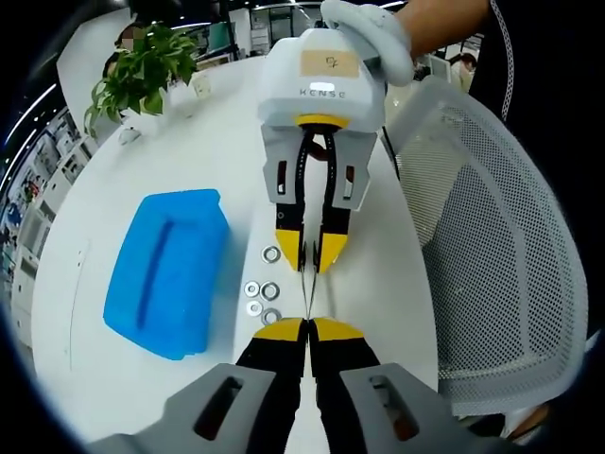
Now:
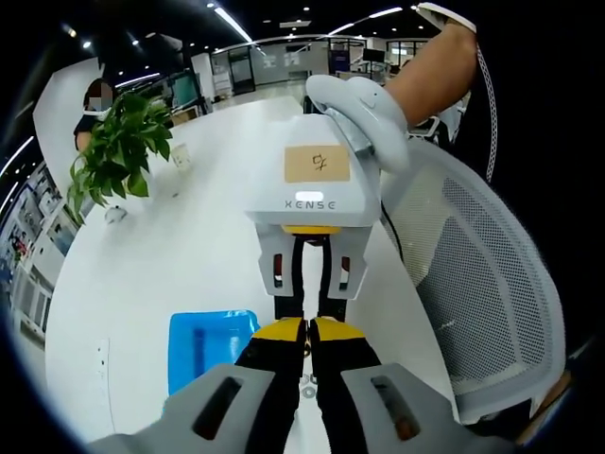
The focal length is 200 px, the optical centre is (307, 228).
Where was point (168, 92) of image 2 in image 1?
[203, 42]
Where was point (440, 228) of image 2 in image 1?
[449, 166]
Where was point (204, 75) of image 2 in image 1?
[241, 27]
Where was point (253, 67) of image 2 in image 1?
[294, 27]
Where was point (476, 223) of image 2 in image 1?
[489, 162]
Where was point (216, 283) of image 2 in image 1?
[202, 181]
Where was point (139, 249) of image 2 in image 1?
[143, 159]
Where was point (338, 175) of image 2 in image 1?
moved
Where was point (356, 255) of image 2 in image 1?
moved
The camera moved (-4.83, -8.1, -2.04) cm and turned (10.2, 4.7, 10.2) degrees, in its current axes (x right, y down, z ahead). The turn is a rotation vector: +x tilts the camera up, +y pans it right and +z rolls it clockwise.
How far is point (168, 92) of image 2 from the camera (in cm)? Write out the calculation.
In image 1: (203, 42)
Lens distortion: too large to triangulate
Estimated depth ≈ 389.5 cm
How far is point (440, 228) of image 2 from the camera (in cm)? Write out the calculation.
In image 1: (449, 166)
Lens distortion: too large to triangulate
Estimated depth ≈ 28.0 cm
